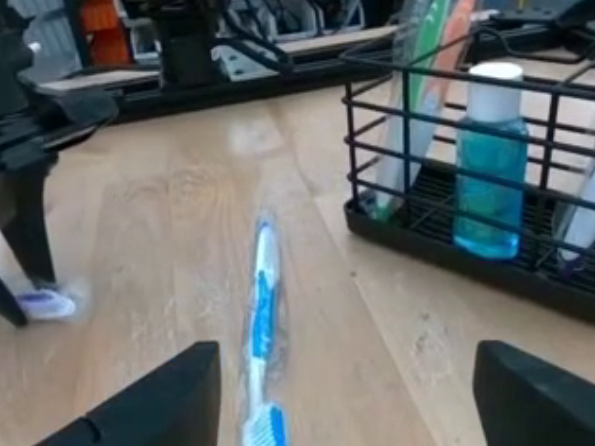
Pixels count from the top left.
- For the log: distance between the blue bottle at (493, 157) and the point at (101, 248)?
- 23.6 centimetres
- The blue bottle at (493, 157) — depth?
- 27.8 centimetres
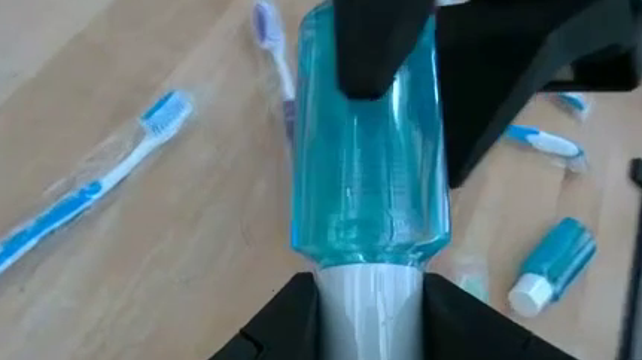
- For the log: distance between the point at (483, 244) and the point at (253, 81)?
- 18.8 centimetres
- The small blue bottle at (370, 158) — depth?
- 9.9 centimetres
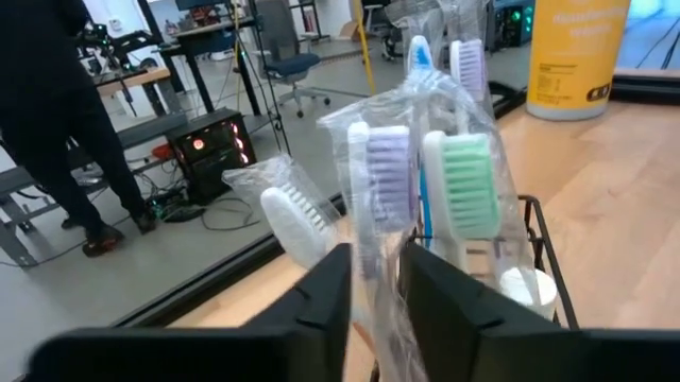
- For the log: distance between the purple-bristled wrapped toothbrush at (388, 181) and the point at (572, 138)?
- 47.0 centimetres
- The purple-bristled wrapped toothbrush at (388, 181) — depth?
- 9.4 centimetres
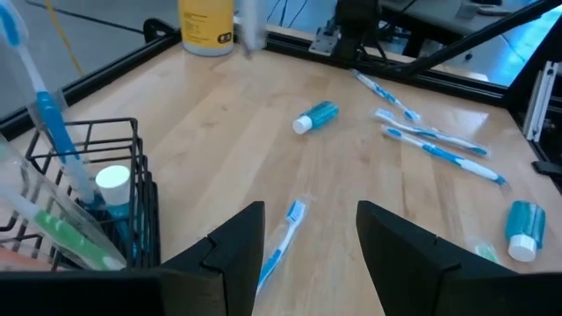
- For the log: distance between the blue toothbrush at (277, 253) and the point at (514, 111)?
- 60.1 centimetres
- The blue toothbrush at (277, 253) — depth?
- 28.1 centimetres
